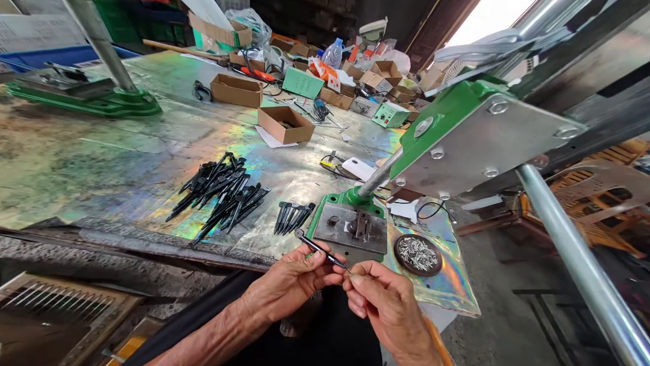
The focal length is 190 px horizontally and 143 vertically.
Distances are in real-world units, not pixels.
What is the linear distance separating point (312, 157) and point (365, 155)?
21.8 centimetres

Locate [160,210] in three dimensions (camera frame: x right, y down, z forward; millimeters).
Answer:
(-305, 69, 357)

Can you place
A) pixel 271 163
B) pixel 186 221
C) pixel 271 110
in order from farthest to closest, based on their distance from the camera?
pixel 271 110 → pixel 271 163 → pixel 186 221

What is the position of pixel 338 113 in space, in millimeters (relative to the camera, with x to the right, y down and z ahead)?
(60, -415, 873)

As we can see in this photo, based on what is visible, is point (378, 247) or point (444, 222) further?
point (444, 222)

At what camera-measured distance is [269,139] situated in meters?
0.58

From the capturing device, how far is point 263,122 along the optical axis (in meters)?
0.60

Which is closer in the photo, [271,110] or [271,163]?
[271,163]

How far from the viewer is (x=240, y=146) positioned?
53.8 cm

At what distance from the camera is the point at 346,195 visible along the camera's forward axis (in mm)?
472

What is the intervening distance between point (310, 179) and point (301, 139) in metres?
0.21

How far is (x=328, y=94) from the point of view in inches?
34.60

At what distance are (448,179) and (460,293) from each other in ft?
1.35

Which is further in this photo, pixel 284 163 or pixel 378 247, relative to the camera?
pixel 284 163

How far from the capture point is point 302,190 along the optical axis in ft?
1.58

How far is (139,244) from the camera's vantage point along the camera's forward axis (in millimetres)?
311

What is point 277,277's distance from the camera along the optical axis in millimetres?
204

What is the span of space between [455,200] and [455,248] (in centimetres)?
139.4

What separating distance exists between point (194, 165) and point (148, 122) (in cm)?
22.8

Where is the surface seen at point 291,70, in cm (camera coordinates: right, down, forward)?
(-13.2, -59.3, 78.6)

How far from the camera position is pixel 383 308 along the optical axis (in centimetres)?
17.0

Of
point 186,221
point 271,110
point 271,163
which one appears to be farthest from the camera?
point 271,110

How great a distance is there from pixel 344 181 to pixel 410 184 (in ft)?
1.10
